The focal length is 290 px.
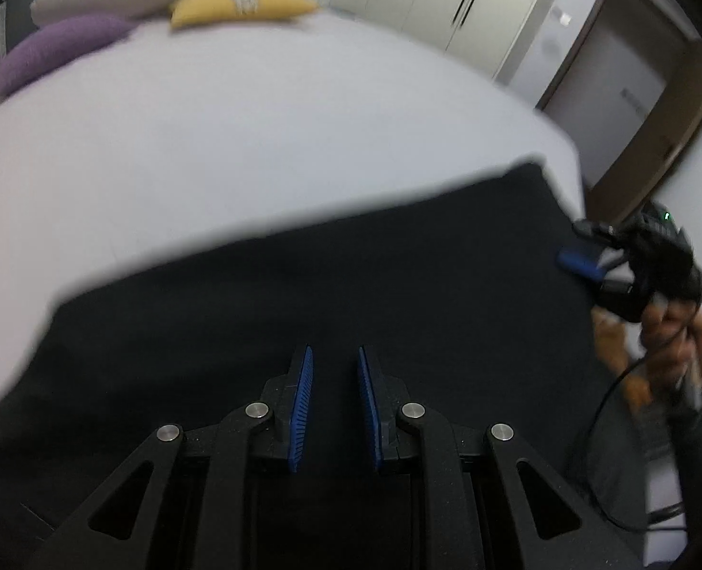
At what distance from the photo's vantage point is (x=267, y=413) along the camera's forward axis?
80 mm

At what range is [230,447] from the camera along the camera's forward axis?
6.3 cm

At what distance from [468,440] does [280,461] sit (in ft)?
0.18

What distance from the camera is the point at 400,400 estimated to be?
0.303ft

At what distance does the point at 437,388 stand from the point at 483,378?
32 mm

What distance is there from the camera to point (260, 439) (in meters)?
0.07

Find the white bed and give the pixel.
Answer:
(246,129)

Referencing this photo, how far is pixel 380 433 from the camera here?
0.08 metres

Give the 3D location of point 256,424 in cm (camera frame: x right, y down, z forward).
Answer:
(-2.7, 4.0, 7.4)

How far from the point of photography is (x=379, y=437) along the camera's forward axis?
0.07 metres

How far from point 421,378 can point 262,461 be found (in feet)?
0.31

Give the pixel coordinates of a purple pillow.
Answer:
(56, 48)

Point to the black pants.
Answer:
[323,276]

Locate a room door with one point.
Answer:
(654, 142)

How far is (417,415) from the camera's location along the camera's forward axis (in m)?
0.08

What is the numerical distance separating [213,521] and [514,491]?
0.213ft

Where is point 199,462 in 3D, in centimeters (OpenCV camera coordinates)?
(-4.0, 4.8, 6.1)

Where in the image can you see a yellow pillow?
(242, 3)

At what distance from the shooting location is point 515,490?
0.156 ft
